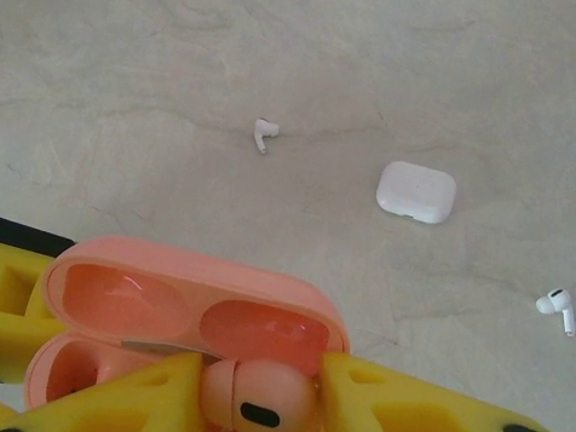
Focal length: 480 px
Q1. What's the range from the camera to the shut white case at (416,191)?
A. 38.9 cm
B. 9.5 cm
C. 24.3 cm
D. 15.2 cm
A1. A

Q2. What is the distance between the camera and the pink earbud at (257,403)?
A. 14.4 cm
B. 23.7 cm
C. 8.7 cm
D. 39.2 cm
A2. C

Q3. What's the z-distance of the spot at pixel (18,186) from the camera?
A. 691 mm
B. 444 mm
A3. B

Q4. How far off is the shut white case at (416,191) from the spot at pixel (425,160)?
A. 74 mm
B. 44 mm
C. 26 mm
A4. B

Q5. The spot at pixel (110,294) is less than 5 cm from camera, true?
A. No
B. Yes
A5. A

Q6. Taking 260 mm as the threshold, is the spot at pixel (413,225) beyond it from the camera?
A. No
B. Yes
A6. B

